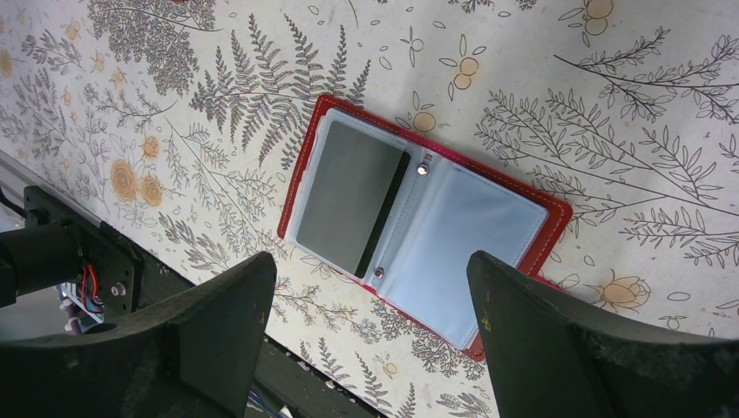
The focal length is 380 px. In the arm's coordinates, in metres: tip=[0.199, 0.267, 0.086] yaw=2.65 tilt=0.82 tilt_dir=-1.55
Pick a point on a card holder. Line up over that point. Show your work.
Card holder: at (424, 208)
Going straight down, the gripper lands at: (431, 224)
Gap right in the image ≈ -0.005 m
Gap up in the image ≈ 0.009 m
Image right, in the arm's axes = (cos(yaw), sin(yaw)) = (cos(2.65), sin(2.65)) = (-0.882, 0.472)
Image up, in the arm's axes = (-sin(yaw), cos(yaw)) = (-0.472, -0.882)
Move = gap right × image right + gap up × image up = -0.005 × (-0.882, 0.472) + 0.009 × (-0.472, -0.882) = (0.000, -0.010) m
Target = tip + move = (0.199, 0.267) + (0.000, -0.010) = (0.199, 0.257) m
Distance to move = √(0.000² + (-0.010)²) = 0.010 m
Lined up to begin with (within 0.02 m)? 0.010 < 0.02, so yes
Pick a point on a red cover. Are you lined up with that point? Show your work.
Red cover: at (558, 208)
Going straight down, the gripper lands at: (431, 224)
Gap right in the image ≈ 0.063 m
Gap up in the image ≈ 0.013 m
Image right, in the arm's axes = (cos(yaw), sin(yaw)) = (cos(2.65), sin(2.65)) = (-0.882, 0.472)
Image up, in the arm's axes = (-sin(yaw), cos(yaw)) = (-0.472, -0.882)
Move = gap right × image right + gap up × image up = 0.063 × (-0.882, 0.472) + 0.013 × (-0.472, -0.882) = (-0.062, 0.018) m
Target = tip + move = (0.199, 0.267) + (-0.062, 0.018) = (0.137, 0.285) m
Distance to move = √((-0.062)² + 0.018²) = 0.065 m
Lined up (within 0.02 m)? 0.065 ≥ 0.02, so no
